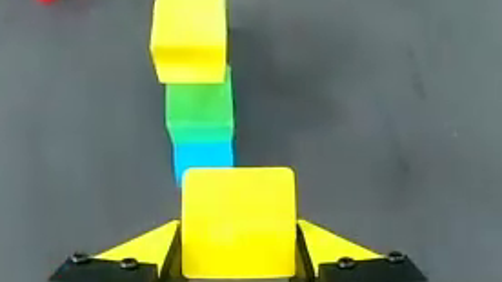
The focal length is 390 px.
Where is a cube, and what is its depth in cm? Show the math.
Position in the image: (237, 219)
Endpoints: (180, 223), (297, 223)
Apparent size = 297 − 180 = 117 px
Real size ≈ 3.2 cm
Depth = focal length × real size / apparent size = 390 × 3.2 / 117 = 10.7 cm
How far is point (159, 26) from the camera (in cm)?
15.3
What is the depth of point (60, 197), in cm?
20.2
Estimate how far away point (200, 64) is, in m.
0.159
